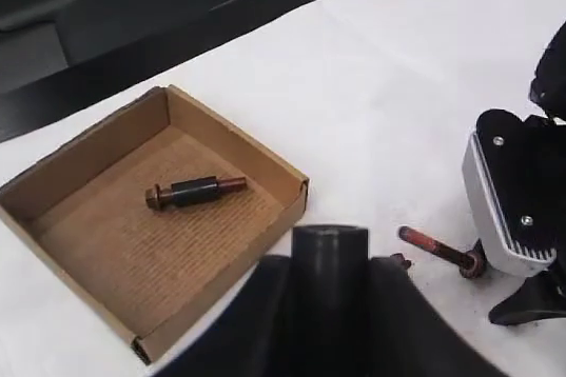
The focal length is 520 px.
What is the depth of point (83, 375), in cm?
31.5
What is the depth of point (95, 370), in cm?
31.7
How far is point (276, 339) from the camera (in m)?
0.090
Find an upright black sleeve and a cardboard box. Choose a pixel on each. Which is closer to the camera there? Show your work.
Upright black sleeve: pixel (328, 319), depth ≈ 10.4 cm
Cardboard box: pixel (286, 170), depth ≈ 37.1 cm
Compare the depths: 10.4 < 37.1
Closer to the camera: upright black sleeve
